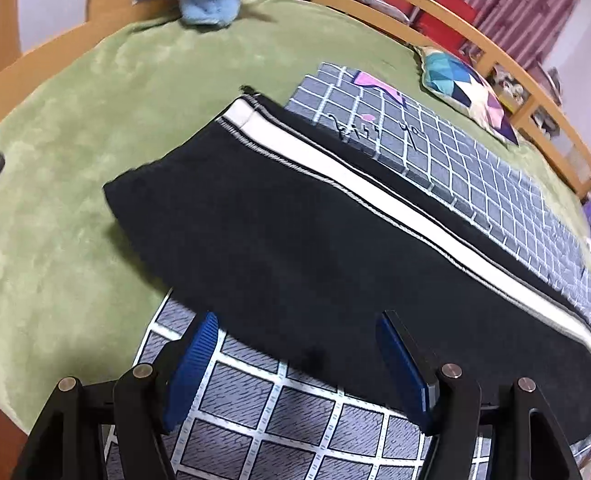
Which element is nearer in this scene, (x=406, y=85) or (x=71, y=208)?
(x=71, y=208)

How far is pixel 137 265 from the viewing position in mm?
172

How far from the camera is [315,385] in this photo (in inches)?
6.60

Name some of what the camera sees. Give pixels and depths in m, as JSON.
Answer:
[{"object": "black pants", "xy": [302, 253], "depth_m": 0.216}, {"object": "checked mat", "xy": [461, 162], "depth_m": 0.404}]

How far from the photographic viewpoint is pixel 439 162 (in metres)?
0.370

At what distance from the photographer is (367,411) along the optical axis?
0.167m

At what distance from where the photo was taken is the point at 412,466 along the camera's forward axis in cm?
14.8

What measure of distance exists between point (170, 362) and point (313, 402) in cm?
12.0

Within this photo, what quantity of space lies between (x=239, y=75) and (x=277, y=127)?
16.5 centimetres

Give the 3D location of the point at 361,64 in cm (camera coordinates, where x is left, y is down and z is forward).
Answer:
(-15.0, -40.3, 54.4)

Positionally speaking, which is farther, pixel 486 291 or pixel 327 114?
pixel 327 114

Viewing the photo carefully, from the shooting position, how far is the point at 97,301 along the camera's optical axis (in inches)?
5.80

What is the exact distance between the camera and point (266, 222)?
8.60 inches

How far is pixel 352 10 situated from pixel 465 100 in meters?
0.534

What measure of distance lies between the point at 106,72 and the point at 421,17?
2.122 meters

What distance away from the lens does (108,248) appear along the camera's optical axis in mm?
169

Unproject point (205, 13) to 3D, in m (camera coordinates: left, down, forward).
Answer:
(0.177, -0.445, 0.396)

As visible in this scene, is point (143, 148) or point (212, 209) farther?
point (143, 148)
